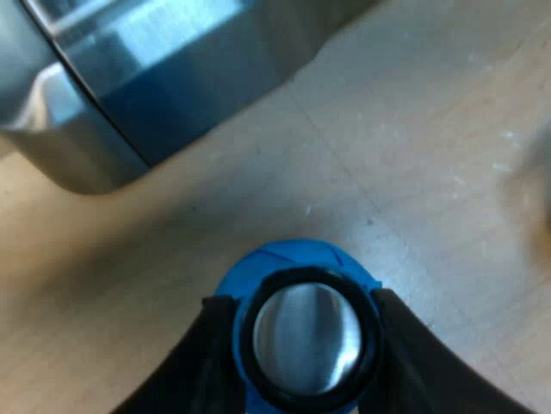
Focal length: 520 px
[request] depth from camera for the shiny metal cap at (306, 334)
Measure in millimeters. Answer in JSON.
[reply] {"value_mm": 87}
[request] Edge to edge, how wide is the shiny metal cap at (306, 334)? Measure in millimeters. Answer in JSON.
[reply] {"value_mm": 18}
